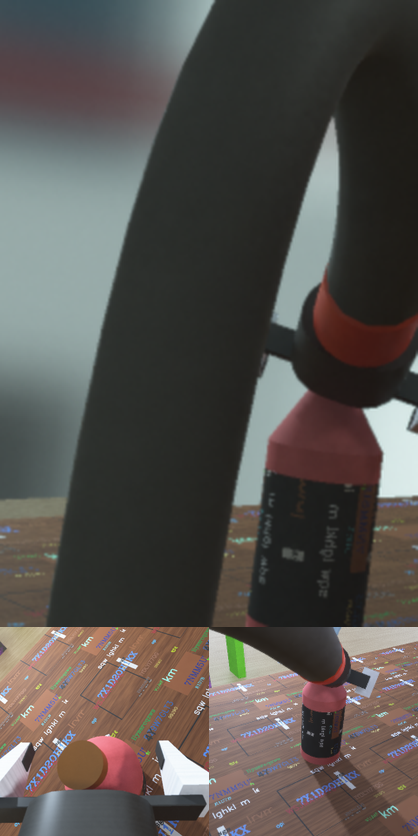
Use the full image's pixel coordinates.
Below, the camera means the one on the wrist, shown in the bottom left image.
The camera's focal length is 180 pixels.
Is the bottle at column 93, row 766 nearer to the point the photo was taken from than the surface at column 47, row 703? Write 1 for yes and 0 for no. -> 1
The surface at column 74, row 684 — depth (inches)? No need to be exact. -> It's 14 inches away.
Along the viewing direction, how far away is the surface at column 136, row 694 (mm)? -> 317 millimetres or so.
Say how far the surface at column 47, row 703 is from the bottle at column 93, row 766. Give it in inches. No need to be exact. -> Close to 11 inches.
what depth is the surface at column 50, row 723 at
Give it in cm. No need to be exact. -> The depth is 34 centimetres.
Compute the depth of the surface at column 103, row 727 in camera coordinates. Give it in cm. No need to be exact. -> Roughly 31 centimetres from the viewpoint.
